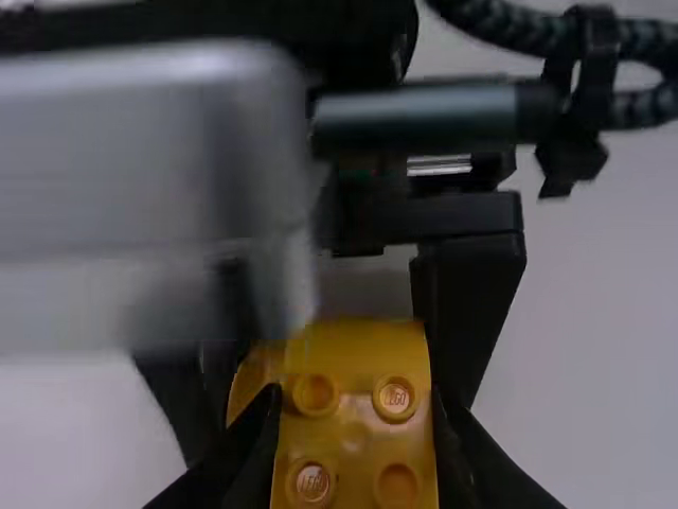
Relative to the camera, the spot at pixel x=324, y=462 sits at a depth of 79 mm.
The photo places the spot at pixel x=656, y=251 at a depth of 174 mm.
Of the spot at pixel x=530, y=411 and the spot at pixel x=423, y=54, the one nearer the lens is the spot at pixel x=530, y=411.
